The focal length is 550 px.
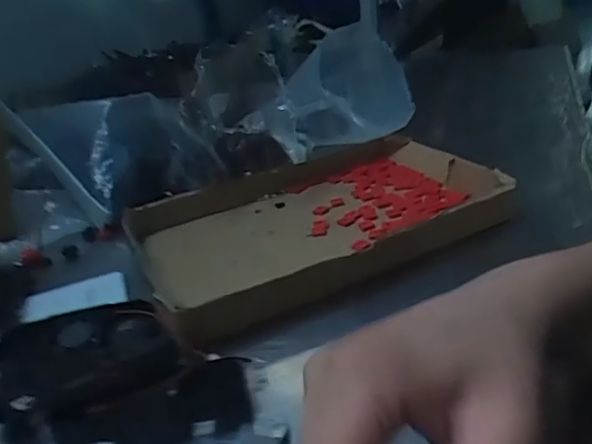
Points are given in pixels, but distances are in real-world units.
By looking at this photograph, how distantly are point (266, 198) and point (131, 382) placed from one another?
319 millimetres

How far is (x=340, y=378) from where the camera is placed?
180 mm

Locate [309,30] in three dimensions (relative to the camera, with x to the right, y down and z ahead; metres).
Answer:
(0.033, -0.472, 1.371)

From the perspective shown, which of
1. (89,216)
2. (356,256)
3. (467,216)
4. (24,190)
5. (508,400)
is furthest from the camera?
(24,190)

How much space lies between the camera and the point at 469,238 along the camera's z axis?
0.47 meters

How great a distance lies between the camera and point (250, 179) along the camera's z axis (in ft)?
2.00

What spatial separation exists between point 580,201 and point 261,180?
1.050 ft

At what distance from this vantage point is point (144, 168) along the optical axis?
2.121 ft

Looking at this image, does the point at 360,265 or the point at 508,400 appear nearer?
the point at 508,400

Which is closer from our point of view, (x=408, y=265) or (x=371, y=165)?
(x=408, y=265)

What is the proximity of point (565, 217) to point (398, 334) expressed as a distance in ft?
1.16

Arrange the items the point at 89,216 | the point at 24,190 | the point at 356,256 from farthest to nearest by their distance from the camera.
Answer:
the point at 24,190
the point at 89,216
the point at 356,256

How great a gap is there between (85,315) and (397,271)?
244mm

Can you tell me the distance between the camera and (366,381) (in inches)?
6.93

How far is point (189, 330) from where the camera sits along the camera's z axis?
0.38 m

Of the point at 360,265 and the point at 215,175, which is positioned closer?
the point at 360,265

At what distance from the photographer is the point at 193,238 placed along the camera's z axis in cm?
52.3

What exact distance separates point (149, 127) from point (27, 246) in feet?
0.65

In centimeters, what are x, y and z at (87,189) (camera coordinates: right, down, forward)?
(-23.2, -3.6, 62.1)

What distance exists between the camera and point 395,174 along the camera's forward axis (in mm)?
608

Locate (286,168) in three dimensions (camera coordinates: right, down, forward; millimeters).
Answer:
(-10, -59, 621)

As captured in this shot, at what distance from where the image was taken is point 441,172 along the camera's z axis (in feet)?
2.08

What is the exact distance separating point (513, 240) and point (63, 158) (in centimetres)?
49.1
